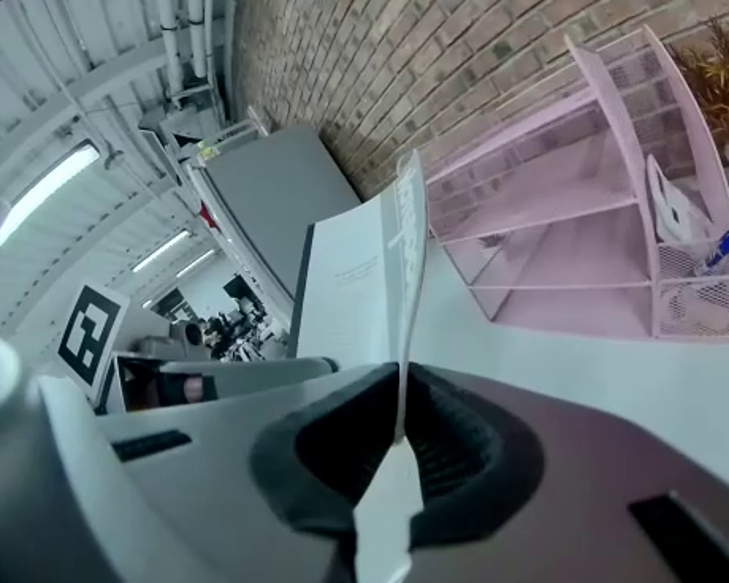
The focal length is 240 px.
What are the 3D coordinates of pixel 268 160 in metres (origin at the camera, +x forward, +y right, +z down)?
(0.848, -0.400, -0.504)

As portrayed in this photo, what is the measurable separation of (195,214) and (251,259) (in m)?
4.049

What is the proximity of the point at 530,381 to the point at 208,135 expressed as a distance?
2.827 m

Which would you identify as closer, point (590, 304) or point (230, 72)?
point (590, 304)

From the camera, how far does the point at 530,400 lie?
0.069 m

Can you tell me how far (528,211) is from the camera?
196 millimetres

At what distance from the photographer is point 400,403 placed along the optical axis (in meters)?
0.111

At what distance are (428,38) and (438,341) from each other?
28.21 inches

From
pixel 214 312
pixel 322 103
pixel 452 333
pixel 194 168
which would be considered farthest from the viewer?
pixel 214 312

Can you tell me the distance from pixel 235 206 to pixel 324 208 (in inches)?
13.62

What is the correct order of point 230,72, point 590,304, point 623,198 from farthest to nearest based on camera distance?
point 230,72
point 590,304
point 623,198

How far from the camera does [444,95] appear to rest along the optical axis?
0.472m

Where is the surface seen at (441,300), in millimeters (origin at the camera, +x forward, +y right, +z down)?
(519, 170, 23)

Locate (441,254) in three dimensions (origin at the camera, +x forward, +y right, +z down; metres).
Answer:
(0.731, 0.245, -0.116)

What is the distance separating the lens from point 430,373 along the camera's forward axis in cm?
10.1

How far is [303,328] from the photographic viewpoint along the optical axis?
185mm

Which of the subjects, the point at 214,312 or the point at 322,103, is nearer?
the point at 322,103

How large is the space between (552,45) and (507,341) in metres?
0.565

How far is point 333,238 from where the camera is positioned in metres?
0.199

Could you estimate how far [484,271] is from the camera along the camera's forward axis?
30.0 cm

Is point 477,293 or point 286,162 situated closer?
point 477,293

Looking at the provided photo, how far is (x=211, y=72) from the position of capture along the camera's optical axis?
1.144 meters

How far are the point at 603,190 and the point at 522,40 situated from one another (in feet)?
1.486
